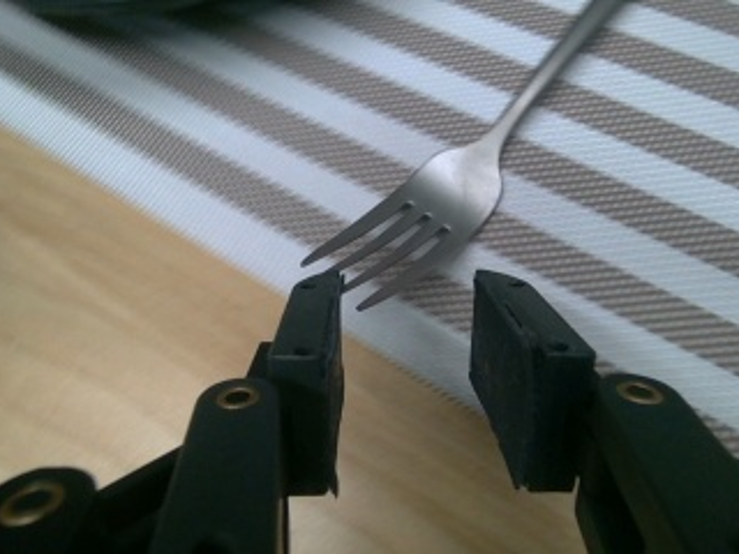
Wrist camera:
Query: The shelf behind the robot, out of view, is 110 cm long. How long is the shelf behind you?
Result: The shelf behind me is 110 cm long.
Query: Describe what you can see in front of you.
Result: A metal fork lies on a striped woven mat, with its tines pointing towards a light wooden surface. The two dark jaws of my gripper are open in the foreground. Part of something dark is just visible at the top left.
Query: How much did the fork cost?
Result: Can't tell from the photo.
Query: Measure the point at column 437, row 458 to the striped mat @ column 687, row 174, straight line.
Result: roughly 9.7 cm
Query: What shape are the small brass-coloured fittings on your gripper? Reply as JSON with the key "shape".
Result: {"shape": "round"}
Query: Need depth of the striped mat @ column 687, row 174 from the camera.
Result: 13.0 cm, roughly.
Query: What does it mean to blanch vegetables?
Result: Boil briefly, then chill in ice water.
